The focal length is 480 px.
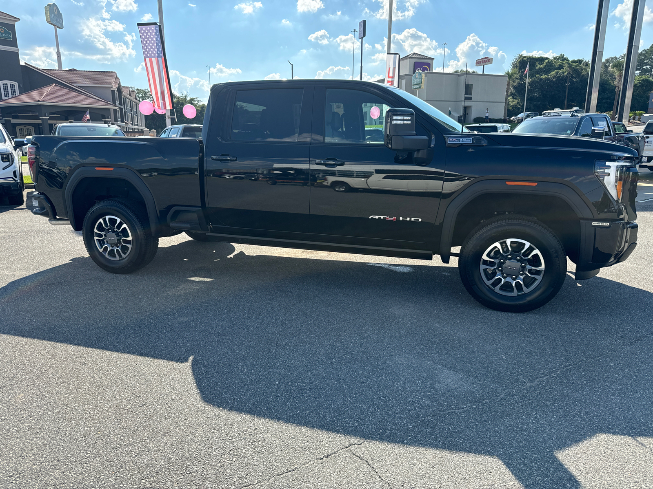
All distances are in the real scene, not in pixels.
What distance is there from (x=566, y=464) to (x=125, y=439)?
233cm

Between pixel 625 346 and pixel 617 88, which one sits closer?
pixel 625 346

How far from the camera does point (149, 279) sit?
18.0 feet

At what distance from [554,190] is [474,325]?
4.50 ft

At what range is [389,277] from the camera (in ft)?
18.4

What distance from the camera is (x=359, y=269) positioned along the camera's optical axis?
19.4 ft

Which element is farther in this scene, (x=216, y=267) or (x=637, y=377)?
(x=216, y=267)

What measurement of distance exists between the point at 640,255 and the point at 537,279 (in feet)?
10.7

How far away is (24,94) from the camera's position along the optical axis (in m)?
43.1

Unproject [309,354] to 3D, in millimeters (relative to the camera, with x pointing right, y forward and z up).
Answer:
(-128, 3605, -834)

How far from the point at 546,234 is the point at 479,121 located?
63.5 meters

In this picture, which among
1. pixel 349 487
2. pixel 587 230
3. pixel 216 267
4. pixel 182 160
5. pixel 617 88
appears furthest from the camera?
pixel 617 88

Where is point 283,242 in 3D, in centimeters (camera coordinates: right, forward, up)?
(-46, 504, 2)

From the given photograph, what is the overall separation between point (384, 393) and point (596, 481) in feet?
4.01

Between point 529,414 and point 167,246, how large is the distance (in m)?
5.72

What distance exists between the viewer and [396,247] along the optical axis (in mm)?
4645

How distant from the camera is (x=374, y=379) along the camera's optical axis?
3244mm

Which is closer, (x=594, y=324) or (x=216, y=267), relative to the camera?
(x=594, y=324)

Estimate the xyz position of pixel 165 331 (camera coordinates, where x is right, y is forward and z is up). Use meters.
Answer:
(-1.36, 4.04, -0.73)

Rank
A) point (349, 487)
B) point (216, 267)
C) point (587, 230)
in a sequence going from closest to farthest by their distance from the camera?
point (349, 487), point (587, 230), point (216, 267)

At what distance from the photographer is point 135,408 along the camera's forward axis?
115 inches

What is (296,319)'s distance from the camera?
430 cm

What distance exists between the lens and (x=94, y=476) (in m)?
2.33
